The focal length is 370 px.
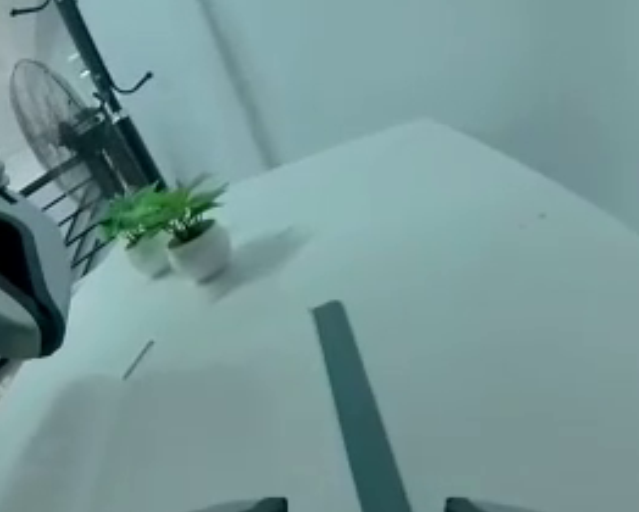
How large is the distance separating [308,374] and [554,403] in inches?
4.89

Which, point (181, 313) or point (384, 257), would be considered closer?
point (384, 257)

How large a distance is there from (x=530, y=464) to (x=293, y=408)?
0.373 feet

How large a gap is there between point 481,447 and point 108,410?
9.61 inches

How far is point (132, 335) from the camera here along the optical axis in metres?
0.318

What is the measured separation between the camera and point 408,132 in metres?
0.578

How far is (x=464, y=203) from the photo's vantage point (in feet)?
0.996

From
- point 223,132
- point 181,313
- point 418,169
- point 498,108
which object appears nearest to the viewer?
point 181,313

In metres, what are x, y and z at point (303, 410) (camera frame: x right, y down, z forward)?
(-0.009, 0.076, 0.171)

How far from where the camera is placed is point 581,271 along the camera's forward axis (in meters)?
0.183

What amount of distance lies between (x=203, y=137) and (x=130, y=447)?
1327 mm

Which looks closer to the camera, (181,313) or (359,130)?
(181,313)

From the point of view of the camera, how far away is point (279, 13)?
0.860 m

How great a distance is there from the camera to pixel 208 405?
7.88 inches

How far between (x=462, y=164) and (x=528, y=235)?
17.5 centimetres

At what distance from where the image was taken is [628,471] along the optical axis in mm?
88

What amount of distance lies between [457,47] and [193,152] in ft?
3.621

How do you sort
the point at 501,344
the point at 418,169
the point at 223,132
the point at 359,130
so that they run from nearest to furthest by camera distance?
the point at 501,344
the point at 418,169
the point at 359,130
the point at 223,132

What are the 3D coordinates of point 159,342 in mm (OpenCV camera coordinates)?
(-132, 67, 287)

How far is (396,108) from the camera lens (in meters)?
0.755

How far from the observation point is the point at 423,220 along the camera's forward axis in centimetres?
30.1

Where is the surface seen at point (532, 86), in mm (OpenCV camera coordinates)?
(325, -278, 512)
